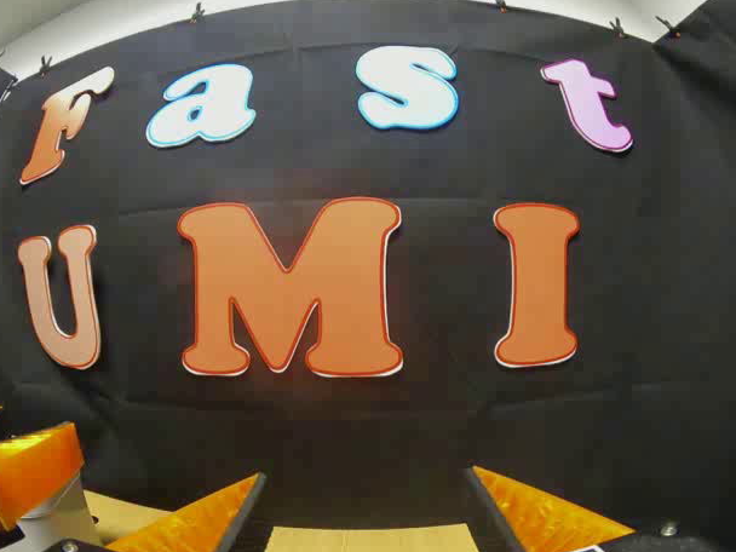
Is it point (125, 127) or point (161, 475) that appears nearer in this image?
point (161, 475)

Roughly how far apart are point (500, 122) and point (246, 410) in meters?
0.727

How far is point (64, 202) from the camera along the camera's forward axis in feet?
1.986

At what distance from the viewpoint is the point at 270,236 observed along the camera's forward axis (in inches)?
23.34

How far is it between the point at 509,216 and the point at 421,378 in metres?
0.330

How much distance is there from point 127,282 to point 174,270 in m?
0.101

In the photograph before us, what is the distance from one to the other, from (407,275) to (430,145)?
258mm

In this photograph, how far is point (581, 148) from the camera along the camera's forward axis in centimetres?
63.3

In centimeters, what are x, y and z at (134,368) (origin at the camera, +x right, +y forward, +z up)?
(-41.1, 57.4, -17.9)

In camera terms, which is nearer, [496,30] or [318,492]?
[318,492]

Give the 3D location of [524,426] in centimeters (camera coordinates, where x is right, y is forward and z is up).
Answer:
(27.3, 57.7, -28.7)

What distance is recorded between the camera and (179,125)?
644 millimetres

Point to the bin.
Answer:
[57,513]

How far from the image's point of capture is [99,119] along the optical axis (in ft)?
2.098

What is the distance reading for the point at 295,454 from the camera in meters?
0.573

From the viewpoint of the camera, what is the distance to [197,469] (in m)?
0.569

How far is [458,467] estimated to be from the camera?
574mm
